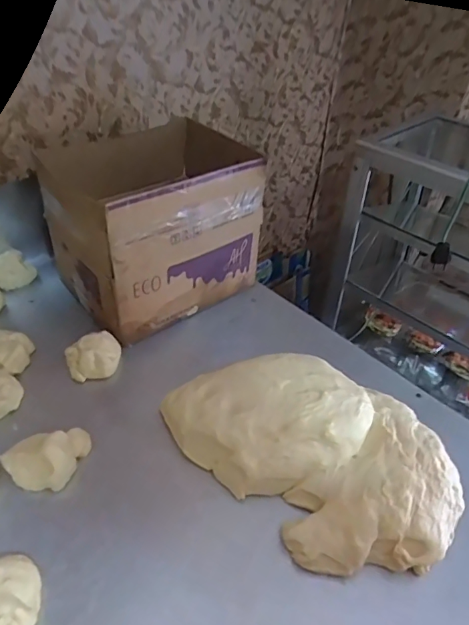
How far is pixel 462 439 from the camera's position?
749mm

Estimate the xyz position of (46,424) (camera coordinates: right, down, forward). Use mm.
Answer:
(-301, 179, 745)

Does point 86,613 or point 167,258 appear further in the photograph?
point 167,258

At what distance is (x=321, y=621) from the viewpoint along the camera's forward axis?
1.818 feet

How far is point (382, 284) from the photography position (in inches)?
55.89

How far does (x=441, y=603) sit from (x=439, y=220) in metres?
0.88

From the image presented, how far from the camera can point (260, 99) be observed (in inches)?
49.32

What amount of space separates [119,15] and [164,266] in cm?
51.6

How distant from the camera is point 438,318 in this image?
1.31 metres

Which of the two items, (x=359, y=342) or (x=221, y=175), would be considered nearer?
(x=221, y=175)

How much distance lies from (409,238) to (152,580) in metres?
0.79

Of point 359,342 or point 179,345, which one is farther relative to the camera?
point 359,342

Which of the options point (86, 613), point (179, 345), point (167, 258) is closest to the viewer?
point (86, 613)

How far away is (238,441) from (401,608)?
10.91 inches

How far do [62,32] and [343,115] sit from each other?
879mm

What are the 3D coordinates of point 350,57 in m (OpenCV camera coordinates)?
(0.320, -0.704, 1.285)

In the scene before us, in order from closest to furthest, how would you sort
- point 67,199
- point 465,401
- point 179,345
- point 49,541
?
point 49,541 < point 67,199 < point 179,345 < point 465,401

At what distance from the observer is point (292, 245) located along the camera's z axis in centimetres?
174.4

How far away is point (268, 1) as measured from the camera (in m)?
1.09

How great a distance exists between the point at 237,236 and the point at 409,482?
1.700ft

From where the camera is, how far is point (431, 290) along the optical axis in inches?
49.01

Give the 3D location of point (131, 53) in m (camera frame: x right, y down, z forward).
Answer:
(-0.211, -0.532, 0.954)

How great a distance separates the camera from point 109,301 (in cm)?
79.2
